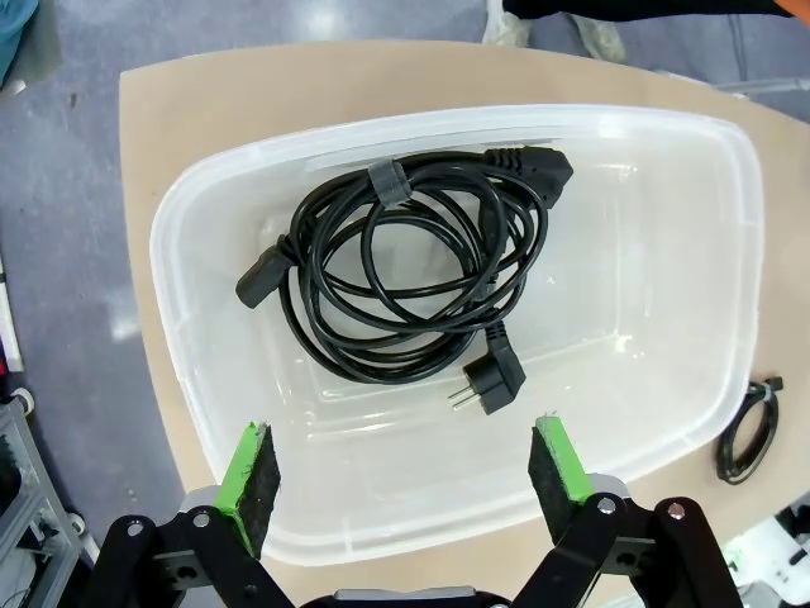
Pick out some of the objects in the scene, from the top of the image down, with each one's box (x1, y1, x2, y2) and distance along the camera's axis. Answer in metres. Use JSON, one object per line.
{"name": "clear plastic bin", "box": [151, 105, 763, 565], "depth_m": 0.338}
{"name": "black power cable", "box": [237, 147, 573, 413], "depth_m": 0.258}
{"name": "black power cable", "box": [716, 376, 783, 485], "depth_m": 0.421}

